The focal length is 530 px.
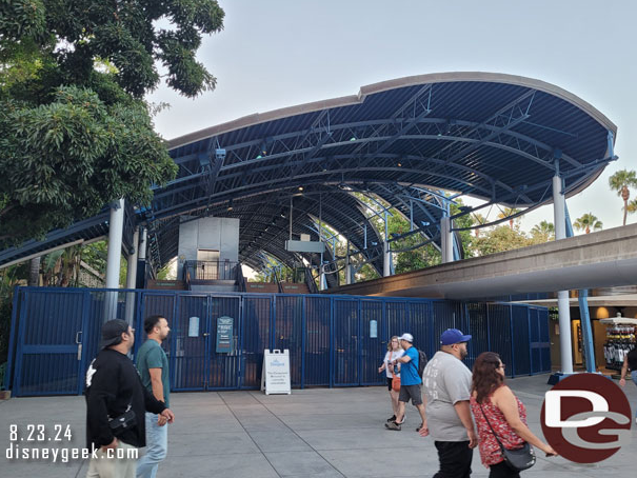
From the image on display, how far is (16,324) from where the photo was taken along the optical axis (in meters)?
12.7

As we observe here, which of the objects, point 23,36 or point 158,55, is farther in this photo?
point 158,55

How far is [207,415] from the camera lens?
10088 mm

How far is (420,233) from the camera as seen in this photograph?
36868mm

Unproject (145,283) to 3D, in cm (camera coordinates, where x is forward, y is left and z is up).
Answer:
(2752, 903, -234)

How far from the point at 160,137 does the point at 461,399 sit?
6.83 meters

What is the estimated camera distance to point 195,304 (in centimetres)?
1414

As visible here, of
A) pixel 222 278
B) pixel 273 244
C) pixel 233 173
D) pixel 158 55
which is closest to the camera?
pixel 158 55

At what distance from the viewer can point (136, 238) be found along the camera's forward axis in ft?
86.6

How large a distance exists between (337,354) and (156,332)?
10.6 m

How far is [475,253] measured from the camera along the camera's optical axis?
46862 millimetres

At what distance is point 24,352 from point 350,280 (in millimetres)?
30324

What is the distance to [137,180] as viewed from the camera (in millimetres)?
8628

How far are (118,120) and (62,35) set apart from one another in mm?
2415

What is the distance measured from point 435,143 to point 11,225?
64.5 feet

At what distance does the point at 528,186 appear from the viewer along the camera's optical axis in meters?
25.5

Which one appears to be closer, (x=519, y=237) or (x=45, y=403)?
(x=45, y=403)

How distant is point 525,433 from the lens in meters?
3.77

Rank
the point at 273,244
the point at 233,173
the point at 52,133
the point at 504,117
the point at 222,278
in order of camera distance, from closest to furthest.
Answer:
the point at 52,133
the point at 504,117
the point at 233,173
the point at 222,278
the point at 273,244

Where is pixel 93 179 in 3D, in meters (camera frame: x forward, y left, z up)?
(8.46, 3.62, 0.96)

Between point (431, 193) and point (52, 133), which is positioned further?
point (431, 193)

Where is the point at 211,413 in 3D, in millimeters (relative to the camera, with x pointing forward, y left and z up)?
(10346, 2112, -3427)

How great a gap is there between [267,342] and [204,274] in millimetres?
18791
